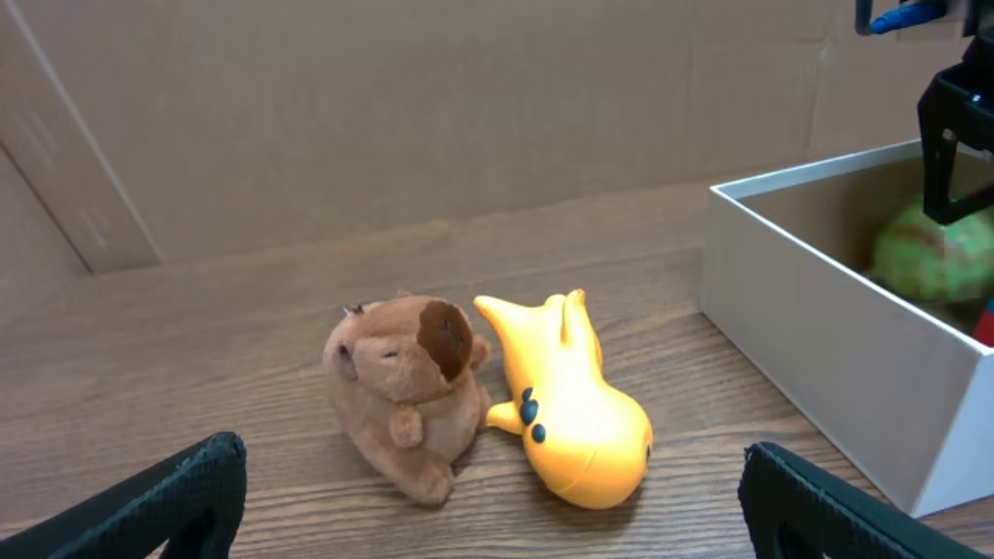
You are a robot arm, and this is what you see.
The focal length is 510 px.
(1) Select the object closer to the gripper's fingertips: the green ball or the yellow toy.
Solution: The yellow toy.
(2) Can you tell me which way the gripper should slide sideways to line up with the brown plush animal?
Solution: Left.
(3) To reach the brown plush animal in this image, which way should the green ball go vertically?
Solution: Down.
